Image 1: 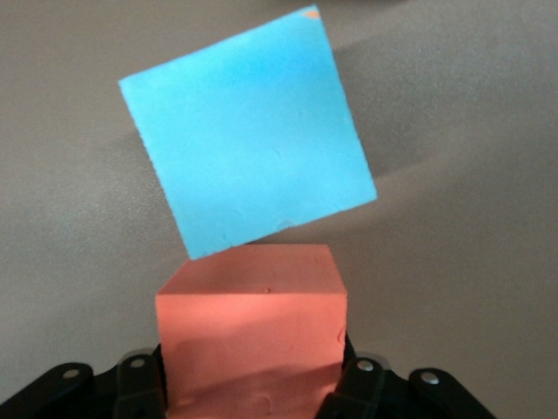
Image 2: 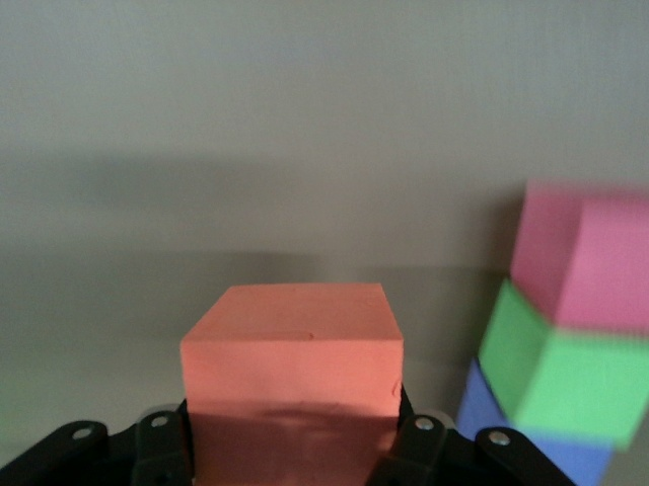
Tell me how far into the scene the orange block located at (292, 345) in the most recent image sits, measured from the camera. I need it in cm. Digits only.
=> 10.7
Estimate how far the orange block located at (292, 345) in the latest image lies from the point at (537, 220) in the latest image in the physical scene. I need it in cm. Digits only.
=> 16.7
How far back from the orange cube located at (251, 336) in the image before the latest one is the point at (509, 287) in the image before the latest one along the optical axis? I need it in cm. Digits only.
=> 5.9
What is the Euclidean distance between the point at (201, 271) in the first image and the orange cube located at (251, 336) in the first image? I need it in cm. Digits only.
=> 3.3
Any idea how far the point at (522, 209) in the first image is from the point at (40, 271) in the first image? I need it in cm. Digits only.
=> 24.2
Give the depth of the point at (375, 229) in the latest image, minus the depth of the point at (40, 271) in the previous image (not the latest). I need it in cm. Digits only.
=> 6.3
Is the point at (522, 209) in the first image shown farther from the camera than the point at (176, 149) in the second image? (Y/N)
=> N
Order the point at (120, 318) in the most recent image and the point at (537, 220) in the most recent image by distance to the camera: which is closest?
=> point at (537, 220) in the most recent image
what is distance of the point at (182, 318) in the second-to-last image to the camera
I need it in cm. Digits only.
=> 10.8
